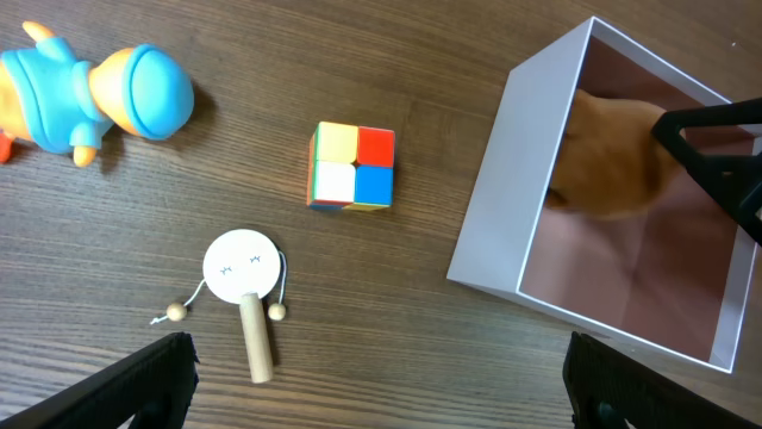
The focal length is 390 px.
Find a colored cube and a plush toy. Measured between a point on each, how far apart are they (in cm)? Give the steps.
Colored cube: at (350, 149), depth ≈ 24.5 cm
Plush toy: at (67, 97), depth ≈ 21.4 cm
Offset in the image plane ≈ 15.8 cm
Depth offset = 24.5 - 21.4 = 3.1 cm
Distance = √(offset in the image plane² + depth offset²) = √(15.8² + 3.1²) = 16.1 cm
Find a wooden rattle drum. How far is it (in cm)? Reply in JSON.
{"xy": [242, 257], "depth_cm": 26.1}
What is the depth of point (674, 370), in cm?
37.7
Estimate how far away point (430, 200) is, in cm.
31.3
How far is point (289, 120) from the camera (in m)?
0.285
